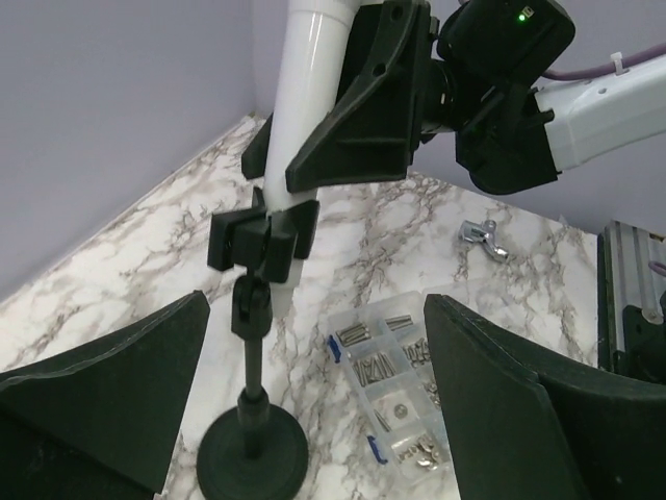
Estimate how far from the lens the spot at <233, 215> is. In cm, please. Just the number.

19.4

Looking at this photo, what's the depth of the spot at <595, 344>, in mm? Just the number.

555

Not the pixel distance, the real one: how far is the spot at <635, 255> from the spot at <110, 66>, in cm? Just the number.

86.0

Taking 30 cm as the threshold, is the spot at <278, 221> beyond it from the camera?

No.

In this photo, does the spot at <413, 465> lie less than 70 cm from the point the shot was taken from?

Yes.

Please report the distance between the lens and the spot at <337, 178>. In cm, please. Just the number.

23.1

